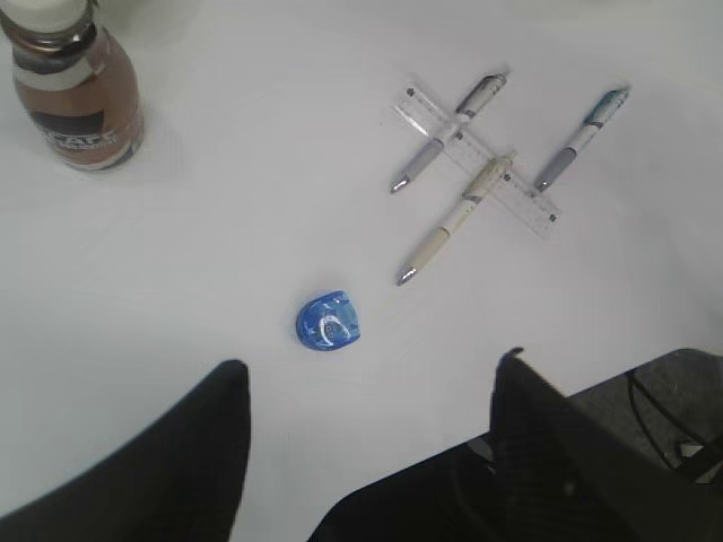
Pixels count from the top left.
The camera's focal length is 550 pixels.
(1) If I'm looking through this camera, how far away is the surface at (660, 123)? Round it. Tell me briefly.
Solution: 50 centimeters from the camera.
(2) What distance separates the surface at (664, 496) from the camera? Round it. Tell me briefly.
Solution: Maybe 7 centimeters.
(3) What's the depth to the surface at (470, 377)? Round it. Tell me briefly.
Solution: Depth: 41 centimeters.
(4) What's the camera's distance to the surface at (20, 402)? Round it. Tell me briefly.
Solution: I'd estimate 32 centimeters.
(5) Compute the depth of the surface at (557, 173) in camera coordinates. Round it. Tell me briefly.
Solution: Estimated at 45 centimeters.
